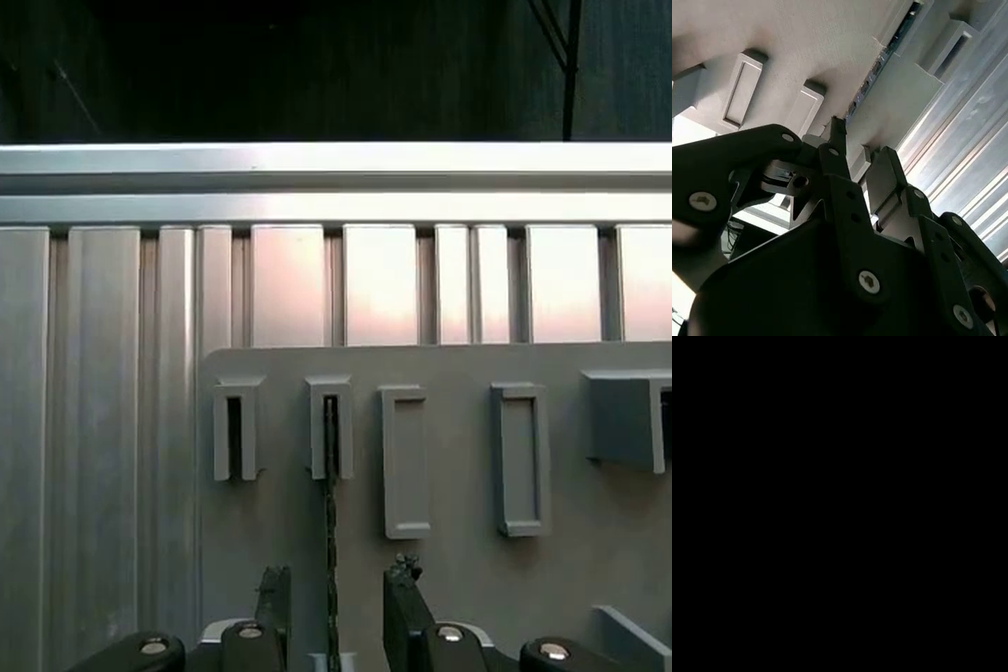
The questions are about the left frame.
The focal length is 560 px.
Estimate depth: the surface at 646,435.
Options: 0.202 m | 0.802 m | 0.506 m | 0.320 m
0.202 m
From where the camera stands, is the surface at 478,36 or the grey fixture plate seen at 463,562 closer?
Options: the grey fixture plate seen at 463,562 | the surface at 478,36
the grey fixture plate seen at 463,562
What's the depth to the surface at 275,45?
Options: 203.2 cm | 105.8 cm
105.8 cm
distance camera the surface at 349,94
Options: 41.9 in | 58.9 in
41.9 in
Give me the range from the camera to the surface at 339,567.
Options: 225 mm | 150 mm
225 mm
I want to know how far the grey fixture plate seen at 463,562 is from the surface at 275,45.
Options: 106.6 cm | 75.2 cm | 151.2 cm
106.6 cm
